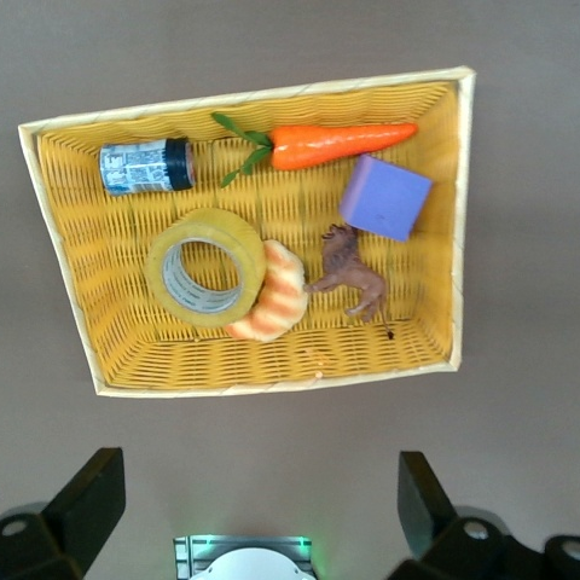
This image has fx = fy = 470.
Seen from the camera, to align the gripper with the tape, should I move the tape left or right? Right.
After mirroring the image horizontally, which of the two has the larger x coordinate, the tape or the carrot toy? The tape.
